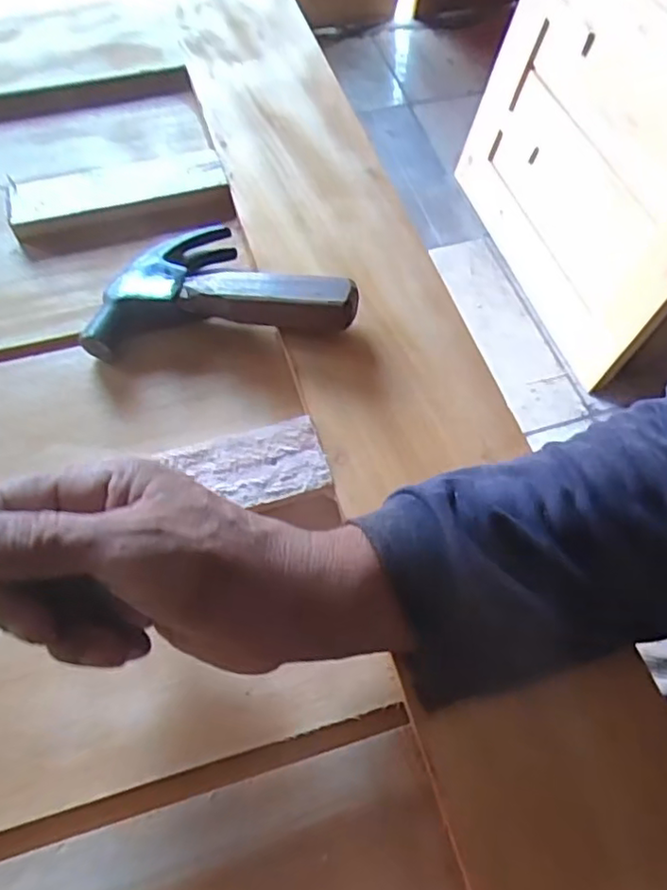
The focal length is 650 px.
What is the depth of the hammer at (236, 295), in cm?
40.6
